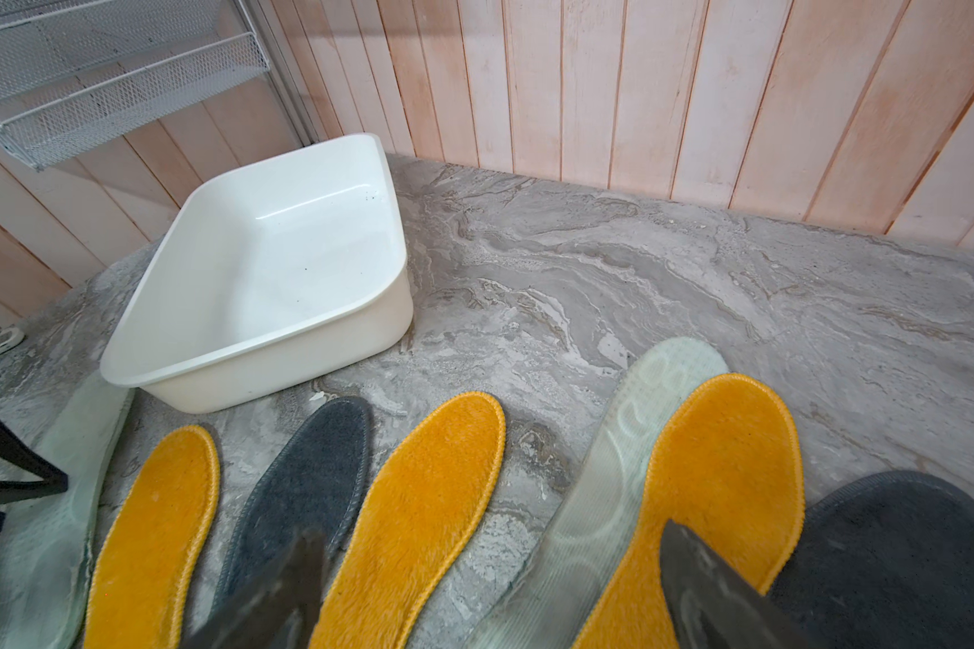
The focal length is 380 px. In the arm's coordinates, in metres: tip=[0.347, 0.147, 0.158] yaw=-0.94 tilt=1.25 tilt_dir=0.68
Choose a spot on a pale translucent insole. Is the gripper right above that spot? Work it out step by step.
Pale translucent insole: at (521, 639)
Going straight down, the gripper lands at: (543, 645)
Offset right in the picture ≈ -0.011 m
Offset up in the picture ≈ 0.002 m
Picture right, in the arm's axes = (cos(yaw), sin(yaw)) = (cos(-0.94), sin(-0.94)) = (0.590, -0.808)
Picture up, in the arm's axes = (-sin(yaw), cos(yaw)) = (0.808, 0.590)
Move = offset right · picture right + offset up · picture up = -0.011 · (0.590, -0.808) + 0.002 · (0.808, 0.590) = (-0.005, 0.010) m
Target = tip + move = (0.347, 0.147) + (-0.005, 0.010) = (0.342, 0.157) m
Length of the move = √((-0.005)² + 0.010²) = 0.011 m
Lined up (within 0.02 m)? 0.011 < 0.02, so yes
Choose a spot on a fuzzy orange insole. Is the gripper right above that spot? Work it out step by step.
Fuzzy orange insole: at (427, 498)
Going straight down, the gripper lands at: (543, 645)
Offset right in the picture ≈ -0.069 m
Offset up in the picture ≈ 0.072 m
Picture right, in the arm's axes = (cos(yaw), sin(yaw)) = (cos(-0.94), sin(-0.94)) = (0.590, -0.808)
Picture up, in the arm's axes = (-sin(yaw), cos(yaw)) = (0.808, 0.590)
Move = offset right · picture right + offset up · picture up = -0.069 · (0.590, -0.808) + 0.072 · (0.808, 0.590) = (0.017, 0.098) m
Target = tip + move = (0.347, 0.147) + (0.017, 0.098) = (0.364, 0.245) m
Length of the move = √(0.017² + 0.098²) = 0.099 m
Lined up (within 0.02 m)? 0.099 ≥ 0.02, so no
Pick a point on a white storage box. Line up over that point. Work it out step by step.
White storage box: at (273, 294)
Going straight down, the gripper lands at: (543, 645)
Offset right in the picture ≈ -0.277 m
Offset up in the picture ≈ 0.295 m
Picture right, in the arm's axes = (cos(yaw), sin(yaw)) = (cos(-0.94), sin(-0.94)) = (0.590, -0.808)
Picture up, in the arm's axes = (-sin(yaw), cos(yaw)) = (0.808, 0.590)
Move = offset right · picture right + offset up · picture up = -0.277 · (0.590, -0.808) + 0.295 · (0.808, 0.590) = (0.075, 0.398) m
Target = tip + move = (0.347, 0.147) + (0.075, 0.398) = (0.422, 0.545) m
Length of the move = √(0.075² + 0.398²) = 0.405 m
Lined up to begin with (within 0.02 m)? 0.405 ≥ 0.02, so no
